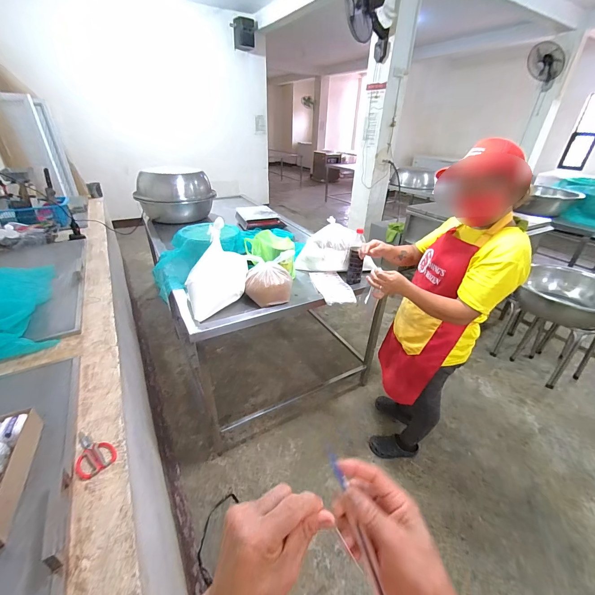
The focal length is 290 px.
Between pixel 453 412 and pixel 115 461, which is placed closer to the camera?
pixel 115 461

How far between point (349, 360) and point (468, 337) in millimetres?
1068

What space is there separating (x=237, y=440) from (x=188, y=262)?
3.247ft

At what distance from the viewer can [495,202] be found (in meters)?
1.007

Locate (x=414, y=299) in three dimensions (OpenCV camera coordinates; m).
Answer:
(0.377, 0.007, 0.928)

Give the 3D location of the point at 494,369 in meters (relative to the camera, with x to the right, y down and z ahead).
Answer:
(1.393, 0.513, 2.035)

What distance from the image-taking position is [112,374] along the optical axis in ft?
3.069

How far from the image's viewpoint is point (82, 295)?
4.358ft

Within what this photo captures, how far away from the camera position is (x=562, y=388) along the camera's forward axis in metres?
1.945

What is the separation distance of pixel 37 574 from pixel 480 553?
1.469m

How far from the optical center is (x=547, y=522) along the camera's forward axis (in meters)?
1.274

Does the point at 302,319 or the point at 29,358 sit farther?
the point at 302,319

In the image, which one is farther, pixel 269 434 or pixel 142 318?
pixel 142 318

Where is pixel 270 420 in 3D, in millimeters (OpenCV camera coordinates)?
(-154, 697, 1626)

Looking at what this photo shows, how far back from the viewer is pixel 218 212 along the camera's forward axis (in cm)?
248.0

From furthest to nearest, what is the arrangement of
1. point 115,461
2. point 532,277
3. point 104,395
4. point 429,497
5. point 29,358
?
point 532,277 > point 429,497 > point 29,358 > point 104,395 > point 115,461

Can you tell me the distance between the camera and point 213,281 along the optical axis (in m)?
1.195

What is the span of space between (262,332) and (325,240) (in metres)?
1.173

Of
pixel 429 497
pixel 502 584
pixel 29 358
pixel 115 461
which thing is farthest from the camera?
pixel 429 497

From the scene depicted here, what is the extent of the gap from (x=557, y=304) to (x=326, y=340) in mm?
1500

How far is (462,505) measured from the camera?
1.306m

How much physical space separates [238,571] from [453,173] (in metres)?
1.162

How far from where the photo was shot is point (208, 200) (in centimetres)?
226.6
